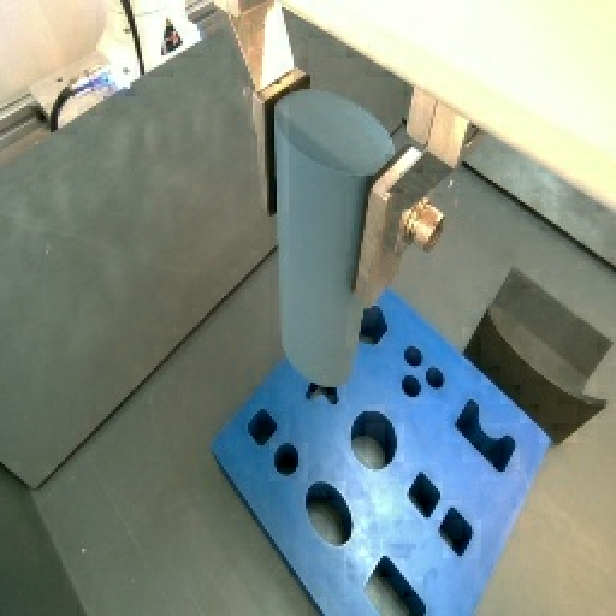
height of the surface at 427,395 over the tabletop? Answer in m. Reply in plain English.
Its height is 0.05 m.

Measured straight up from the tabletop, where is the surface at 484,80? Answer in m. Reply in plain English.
It's 0.36 m up.

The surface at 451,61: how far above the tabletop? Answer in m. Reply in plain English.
It's 0.36 m up.

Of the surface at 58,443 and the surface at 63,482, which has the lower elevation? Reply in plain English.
The surface at 63,482 is lower.

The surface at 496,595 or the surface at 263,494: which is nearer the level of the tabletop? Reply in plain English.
It's the surface at 496,595.

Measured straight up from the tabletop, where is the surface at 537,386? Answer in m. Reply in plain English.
Its height is 0.04 m.

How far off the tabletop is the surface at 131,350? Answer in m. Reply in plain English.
It's 0.03 m up.

